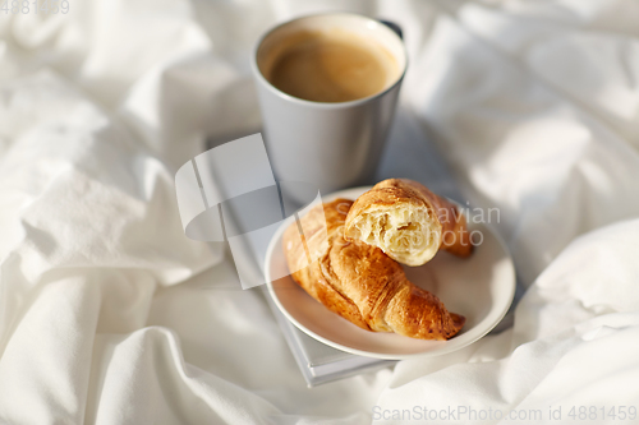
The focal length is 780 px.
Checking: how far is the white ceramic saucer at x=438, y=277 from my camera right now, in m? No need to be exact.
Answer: 0.46 meters
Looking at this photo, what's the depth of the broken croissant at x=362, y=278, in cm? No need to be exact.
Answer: 42 centimeters
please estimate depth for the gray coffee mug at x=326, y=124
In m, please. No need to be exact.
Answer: 0.48 meters
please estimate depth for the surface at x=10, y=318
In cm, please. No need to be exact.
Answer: 44 centimeters
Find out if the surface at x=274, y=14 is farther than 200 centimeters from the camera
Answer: No
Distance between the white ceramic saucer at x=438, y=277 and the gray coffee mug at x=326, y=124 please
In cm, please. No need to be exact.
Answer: 12 centimeters
